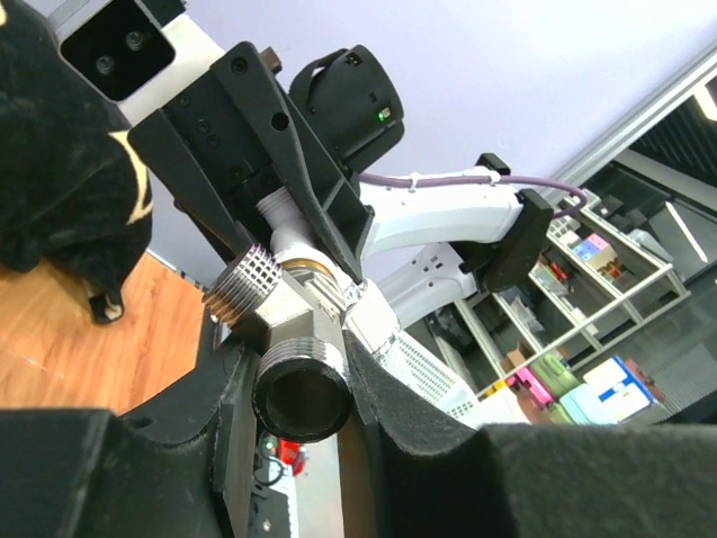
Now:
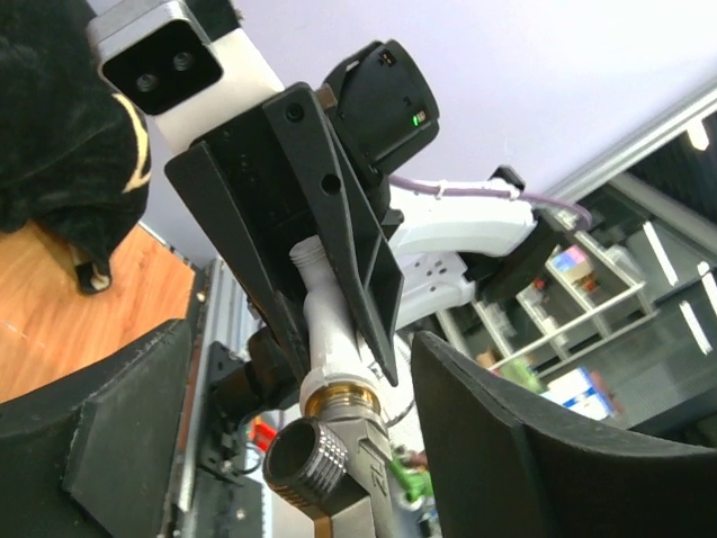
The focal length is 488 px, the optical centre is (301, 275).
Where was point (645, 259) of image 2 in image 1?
[671, 239]
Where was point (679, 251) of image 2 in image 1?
[705, 226]
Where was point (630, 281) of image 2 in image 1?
[659, 263]
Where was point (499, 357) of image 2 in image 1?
[529, 352]
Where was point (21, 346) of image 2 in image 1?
[42, 378]
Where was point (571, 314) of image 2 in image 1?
[600, 302]
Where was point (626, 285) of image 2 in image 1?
[654, 267]
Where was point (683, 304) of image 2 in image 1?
out of view
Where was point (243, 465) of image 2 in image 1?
[266, 477]
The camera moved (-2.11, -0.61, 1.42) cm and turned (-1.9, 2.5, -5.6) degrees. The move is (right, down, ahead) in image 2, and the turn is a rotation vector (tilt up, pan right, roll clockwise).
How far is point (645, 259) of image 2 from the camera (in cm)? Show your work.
Match in image 1: (671, 239)
Lens distortion: small
With the camera's turn undone = (671, 239) rotated by (1.9, -2.5, 5.6) degrees = (642, 258)
Parallax in x = 642 - 645 = -3 px, too small to triangulate
Depth ≈ 408.9 cm
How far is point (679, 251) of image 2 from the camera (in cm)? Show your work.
Match in image 1: (705, 226)
Lens distortion: too large to triangulate
Depth ≈ 396.5 cm
